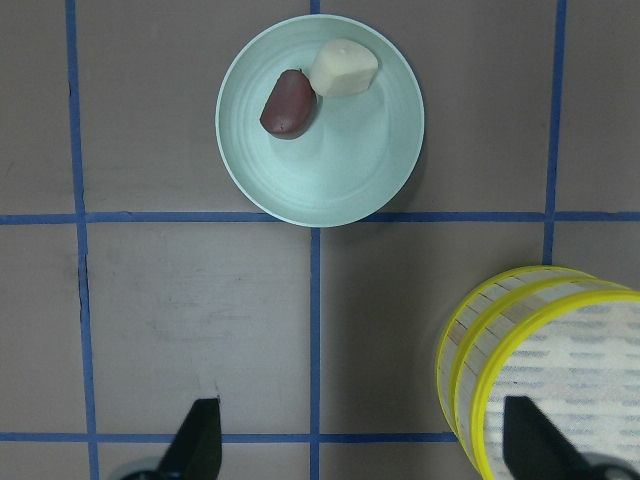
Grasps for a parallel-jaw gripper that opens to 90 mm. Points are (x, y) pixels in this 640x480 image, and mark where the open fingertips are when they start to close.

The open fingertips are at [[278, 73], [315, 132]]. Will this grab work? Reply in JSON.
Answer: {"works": true}

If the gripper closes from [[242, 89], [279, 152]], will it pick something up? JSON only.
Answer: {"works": false, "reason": "slips"}

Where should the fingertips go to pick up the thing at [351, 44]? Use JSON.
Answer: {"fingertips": [[295, 58], [331, 112]]}

